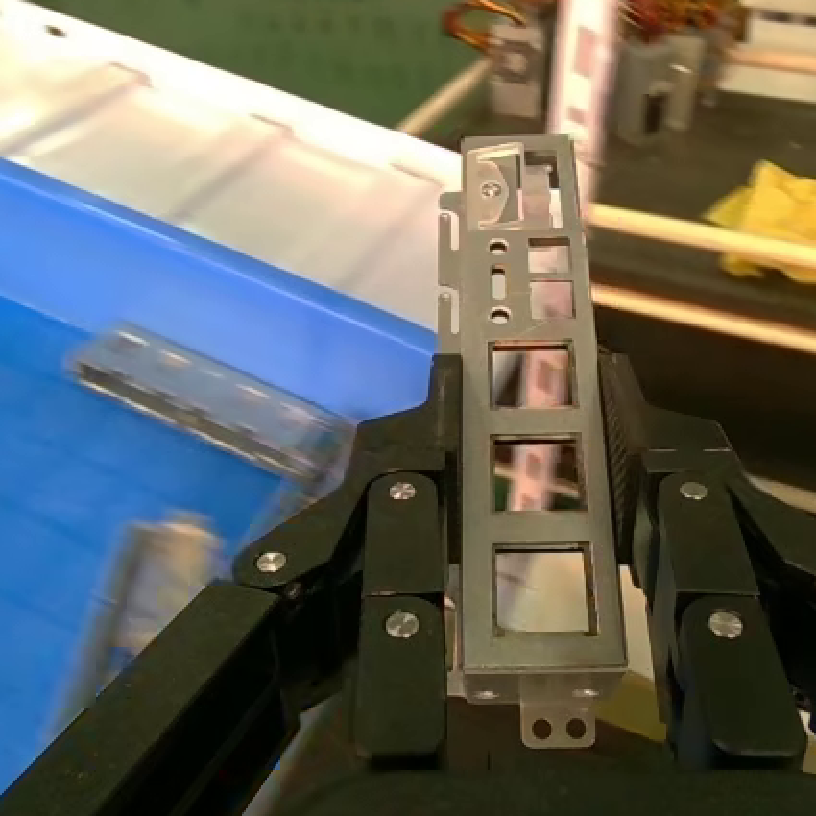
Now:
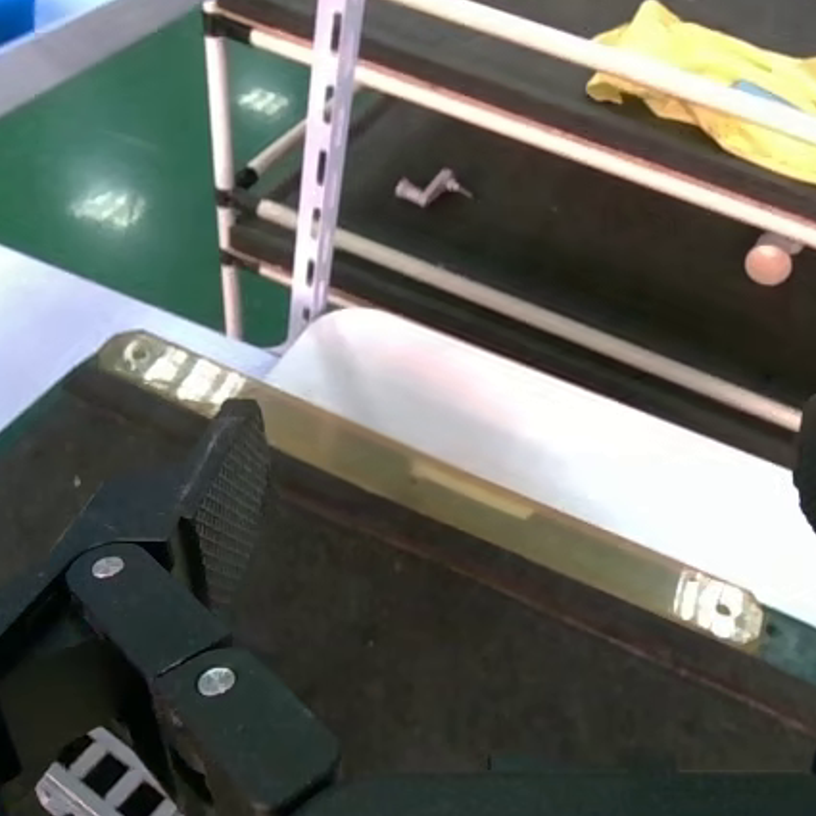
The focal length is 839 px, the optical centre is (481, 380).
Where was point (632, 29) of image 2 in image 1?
[756, 198]
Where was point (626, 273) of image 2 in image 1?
[769, 408]
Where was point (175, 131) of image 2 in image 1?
hidden
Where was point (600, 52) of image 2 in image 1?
[736, 238]
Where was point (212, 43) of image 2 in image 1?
hidden
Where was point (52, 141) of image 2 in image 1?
hidden
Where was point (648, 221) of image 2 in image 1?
[779, 350]
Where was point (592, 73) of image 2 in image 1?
[729, 254]
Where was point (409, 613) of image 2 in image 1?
out of view
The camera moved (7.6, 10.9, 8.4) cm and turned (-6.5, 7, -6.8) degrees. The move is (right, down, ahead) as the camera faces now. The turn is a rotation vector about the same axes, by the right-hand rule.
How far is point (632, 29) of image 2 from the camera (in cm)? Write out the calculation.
In image 1: (756, 198)
Lens distortion: small
Without the rotation = (756, 198) rotated by (6.5, -7, 6.8) degrees = (678, 132)
Disparity in y = 132 − 29 = 103 px
Pixels from centre = 132 − 380 = -248 px
Depth = (focal length × move down − pixels from centre × move ahead) ÷ disparity = (839 × 10.9 − (-248) × 8.4) ÷ 103 = (9145.1 − (-2083.2)) ÷ 103 = 11228.3 ÷ 103 = 109.0 cm
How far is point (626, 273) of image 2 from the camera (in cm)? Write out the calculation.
In image 1: (769, 408)
Lens distortion: small
Without the rotation = (769, 408) rotated by (6.5, -7, 6.8) degrees = (659, 340)
Disparity in y = 340 − 273 = 67 px
Pixels from centre = 340 − 380 = -40 px
Depth = (focal length × move down − pixels from centre × move ahead) ÷ disparity = (839 × 10.9 − (-40) × 8.4) ÷ 67 = (9145.1 − (-336)) ÷ 67 = 9481.1 ÷ 67 = 141.5 cm
